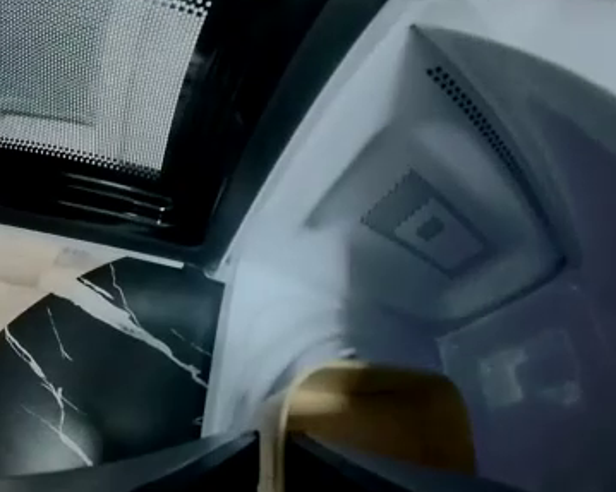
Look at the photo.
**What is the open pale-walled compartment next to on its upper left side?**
It is next to an open black-framed door with a mesh window.

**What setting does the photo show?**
It shows the inside of what looks like an open microwave, with a black marble-patterned surface beside it.

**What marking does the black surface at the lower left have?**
It has white, branching marble-like veins.

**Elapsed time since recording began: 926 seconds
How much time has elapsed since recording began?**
926 seconds

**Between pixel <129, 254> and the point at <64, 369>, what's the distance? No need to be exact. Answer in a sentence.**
The estimated distance from the point at <64, 369> to pixel <129, 254> is 11 cm.

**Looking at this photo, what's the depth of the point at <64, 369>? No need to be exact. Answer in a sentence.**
Relative to the camera, the point at <64, 369> sits at a depth of 12 cm.

